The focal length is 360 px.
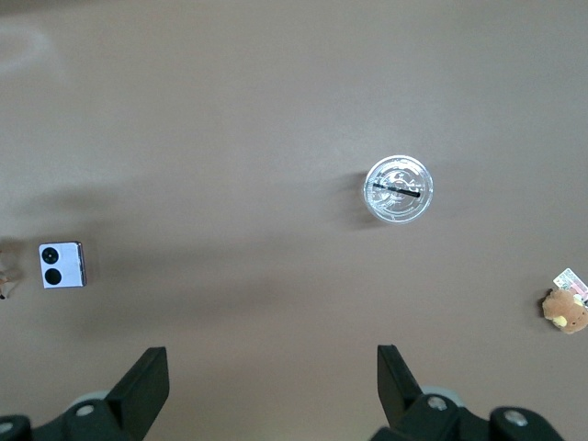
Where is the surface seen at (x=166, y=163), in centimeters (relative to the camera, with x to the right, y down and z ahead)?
(-23.7, -10.6, 64.8)

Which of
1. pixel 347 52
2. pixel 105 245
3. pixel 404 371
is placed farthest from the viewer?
pixel 105 245

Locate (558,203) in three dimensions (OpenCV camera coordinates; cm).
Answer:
(47.0, -3.3, 63.1)

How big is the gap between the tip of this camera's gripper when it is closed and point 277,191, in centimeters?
49.7

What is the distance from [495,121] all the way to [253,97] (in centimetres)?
43.0

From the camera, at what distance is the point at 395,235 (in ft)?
2.12

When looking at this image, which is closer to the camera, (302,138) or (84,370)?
(302,138)

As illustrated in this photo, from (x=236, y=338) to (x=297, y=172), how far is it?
33.5cm

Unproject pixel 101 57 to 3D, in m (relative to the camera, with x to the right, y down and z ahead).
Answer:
(-0.350, -0.296, 0.632)

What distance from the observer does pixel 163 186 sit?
0.65 metres

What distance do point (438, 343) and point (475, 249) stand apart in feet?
0.62

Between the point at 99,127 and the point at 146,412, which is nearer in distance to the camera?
the point at 146,412

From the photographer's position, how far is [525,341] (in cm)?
65.9

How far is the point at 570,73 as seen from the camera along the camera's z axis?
60.8cm

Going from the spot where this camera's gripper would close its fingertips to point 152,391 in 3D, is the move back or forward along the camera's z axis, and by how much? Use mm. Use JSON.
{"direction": "back", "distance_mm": 30}

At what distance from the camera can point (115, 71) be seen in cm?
63.4

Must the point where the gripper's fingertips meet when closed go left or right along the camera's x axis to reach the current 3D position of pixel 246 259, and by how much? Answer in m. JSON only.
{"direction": "left", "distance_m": 0.081}

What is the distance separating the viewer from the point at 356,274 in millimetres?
657

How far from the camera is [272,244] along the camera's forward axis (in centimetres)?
65.7

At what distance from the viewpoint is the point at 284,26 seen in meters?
0.62

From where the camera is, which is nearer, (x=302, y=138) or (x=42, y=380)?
(x=302, y=138)

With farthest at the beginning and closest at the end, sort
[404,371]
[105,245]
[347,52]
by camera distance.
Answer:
[105,245], [347,52], [404,371]

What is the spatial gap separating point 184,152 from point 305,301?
353 millimetres

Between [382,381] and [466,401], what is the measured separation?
26.14 inches

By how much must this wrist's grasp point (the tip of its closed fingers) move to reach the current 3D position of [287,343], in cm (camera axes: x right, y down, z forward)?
(-0.7, 17.1, 51.1)

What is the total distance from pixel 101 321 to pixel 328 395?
462 millimetres

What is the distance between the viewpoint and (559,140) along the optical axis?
620 mm
